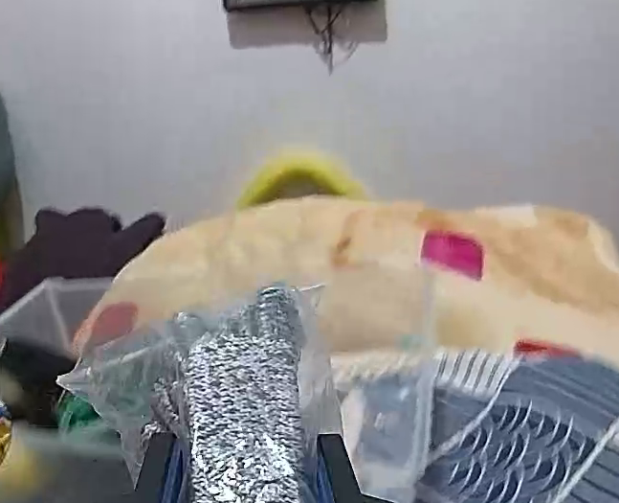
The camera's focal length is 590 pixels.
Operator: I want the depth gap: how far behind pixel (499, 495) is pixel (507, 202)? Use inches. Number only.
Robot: 52.2
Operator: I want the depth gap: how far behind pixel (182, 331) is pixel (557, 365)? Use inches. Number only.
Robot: 6.8
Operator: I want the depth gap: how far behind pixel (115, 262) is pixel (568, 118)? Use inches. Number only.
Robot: 23.4
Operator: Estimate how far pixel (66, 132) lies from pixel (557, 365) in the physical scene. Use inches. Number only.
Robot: 66.2
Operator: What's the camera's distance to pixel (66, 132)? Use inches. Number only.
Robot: 66.2
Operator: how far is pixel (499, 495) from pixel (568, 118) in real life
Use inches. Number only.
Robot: 56.7
